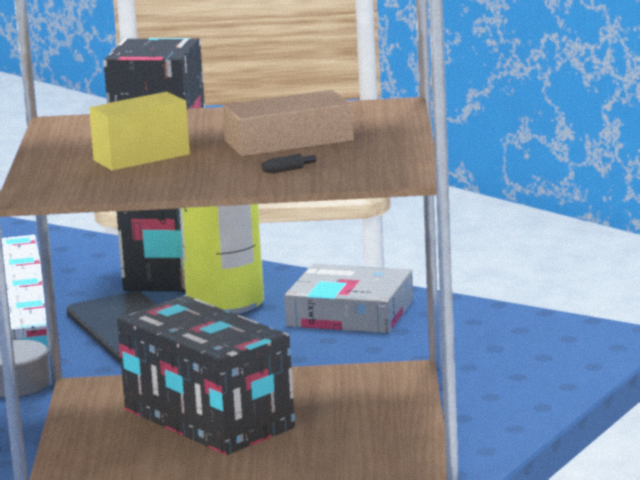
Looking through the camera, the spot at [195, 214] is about 184 cm away.
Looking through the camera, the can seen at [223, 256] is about 185 cm away.
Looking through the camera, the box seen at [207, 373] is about 159 cm away.
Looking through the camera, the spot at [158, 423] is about 165 cm away.
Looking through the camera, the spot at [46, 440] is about 164 cm away.
